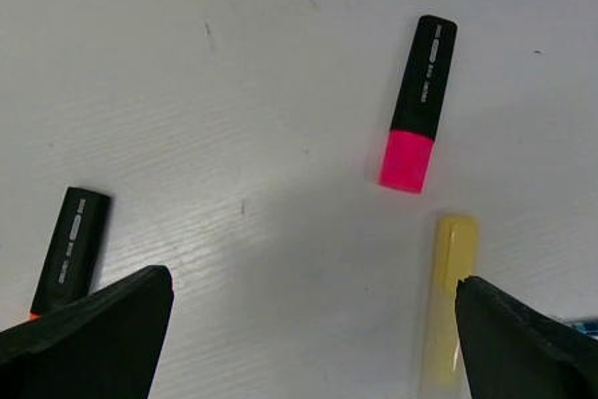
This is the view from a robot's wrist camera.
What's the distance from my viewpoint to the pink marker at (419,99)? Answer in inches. Its depth is about 12.0 in.
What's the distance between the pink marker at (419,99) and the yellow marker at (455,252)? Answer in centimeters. They're about 9.1 cm apart.
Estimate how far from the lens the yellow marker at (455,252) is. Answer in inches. It's 12.2 in away.
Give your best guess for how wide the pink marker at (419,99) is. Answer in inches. About 1.0 in, judging by the image.
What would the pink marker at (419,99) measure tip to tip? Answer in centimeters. Around 10.3 cm long.
